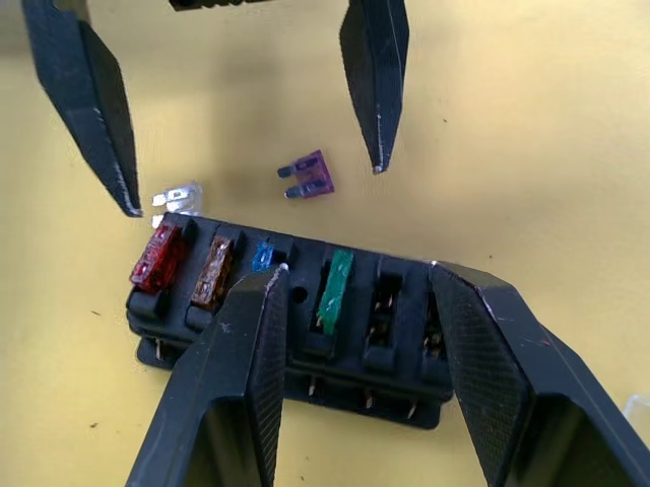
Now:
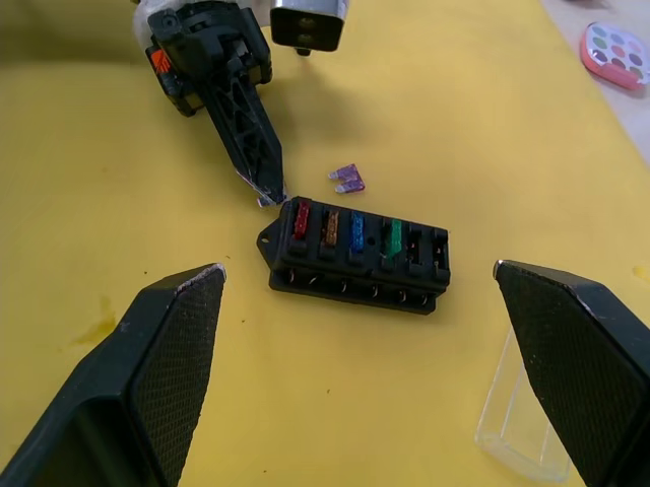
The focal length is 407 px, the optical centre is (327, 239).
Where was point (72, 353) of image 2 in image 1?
out of view
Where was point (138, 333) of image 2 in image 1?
on the gripper
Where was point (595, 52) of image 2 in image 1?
out of view
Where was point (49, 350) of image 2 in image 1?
out of view
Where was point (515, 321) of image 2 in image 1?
on the gripper
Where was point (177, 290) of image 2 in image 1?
on the gripper
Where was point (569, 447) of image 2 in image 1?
on the gripper
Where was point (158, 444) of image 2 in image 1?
on the gripper
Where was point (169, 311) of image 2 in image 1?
on the gripper
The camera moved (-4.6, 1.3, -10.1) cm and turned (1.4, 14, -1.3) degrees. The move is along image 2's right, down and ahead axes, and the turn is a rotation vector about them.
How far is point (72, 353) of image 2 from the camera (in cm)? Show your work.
Same point in image 1: out of view, so can't triangulate
Depth by eye ≈ 17.7 cm
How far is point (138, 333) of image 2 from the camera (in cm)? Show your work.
Same point in image 1: it moves with the camera, so can't triangulate
Depth by eye ≈ 6.5 cm
